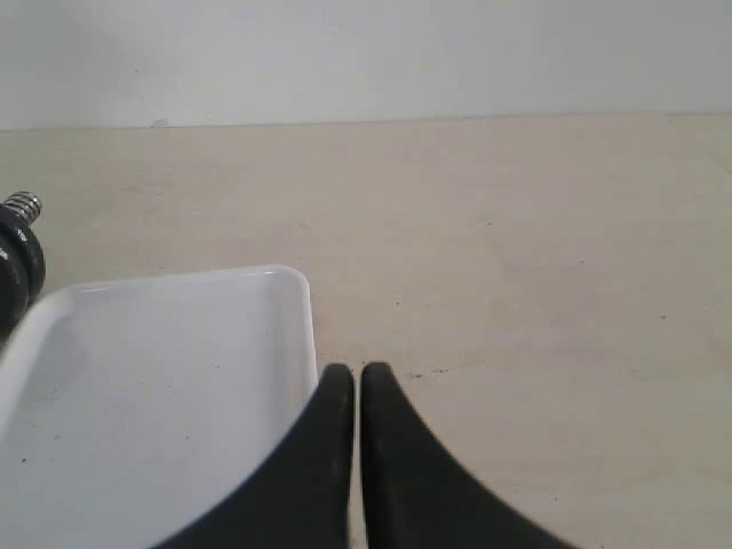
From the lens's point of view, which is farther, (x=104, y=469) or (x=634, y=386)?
(x=634, y=386)

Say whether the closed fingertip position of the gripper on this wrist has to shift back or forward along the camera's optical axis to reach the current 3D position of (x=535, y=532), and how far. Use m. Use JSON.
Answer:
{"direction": "back", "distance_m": 0.059}

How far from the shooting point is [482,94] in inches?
25.50

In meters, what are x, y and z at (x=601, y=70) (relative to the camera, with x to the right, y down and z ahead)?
(0.264, -0.199, 0.633)

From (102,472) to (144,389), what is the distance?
0.06 metres

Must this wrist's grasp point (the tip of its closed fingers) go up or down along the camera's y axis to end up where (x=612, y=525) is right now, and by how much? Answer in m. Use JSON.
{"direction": "down", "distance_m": 0.099}

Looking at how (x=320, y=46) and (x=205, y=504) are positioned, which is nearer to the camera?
(x=205, y=504)

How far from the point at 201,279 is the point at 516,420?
24.7 centimetres

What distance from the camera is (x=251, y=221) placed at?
49.8 centimetres

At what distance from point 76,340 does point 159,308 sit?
2.19 inches

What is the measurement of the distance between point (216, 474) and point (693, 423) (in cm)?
26.1

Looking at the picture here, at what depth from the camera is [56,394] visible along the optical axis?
0.34m

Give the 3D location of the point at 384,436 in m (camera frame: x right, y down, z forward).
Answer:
(0.003, 0.028, 0.086)

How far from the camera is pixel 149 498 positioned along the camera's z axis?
288 millimetres

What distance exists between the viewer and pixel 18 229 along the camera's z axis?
37.1 cm

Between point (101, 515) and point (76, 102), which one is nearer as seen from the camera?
point (101, 515)

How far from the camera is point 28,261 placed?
1.234 ft

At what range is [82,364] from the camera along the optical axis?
363mm

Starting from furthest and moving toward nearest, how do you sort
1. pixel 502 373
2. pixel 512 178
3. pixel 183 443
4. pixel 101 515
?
pixel 512 178, pixel 502 373, pixel 183 443, pixel 101 515

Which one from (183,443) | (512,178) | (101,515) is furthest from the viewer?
(512,178)

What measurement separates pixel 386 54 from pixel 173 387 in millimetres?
427

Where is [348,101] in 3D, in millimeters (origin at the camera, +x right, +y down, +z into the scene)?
(-18, -171, 651)

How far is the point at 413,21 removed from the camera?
0.59 metres

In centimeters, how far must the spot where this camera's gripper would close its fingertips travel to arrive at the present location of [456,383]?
23.5

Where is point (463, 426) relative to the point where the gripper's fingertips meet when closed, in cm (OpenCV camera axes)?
(5.7, 6.7, 19.8)

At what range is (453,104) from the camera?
2.151 ft

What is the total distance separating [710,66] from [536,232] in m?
0.34
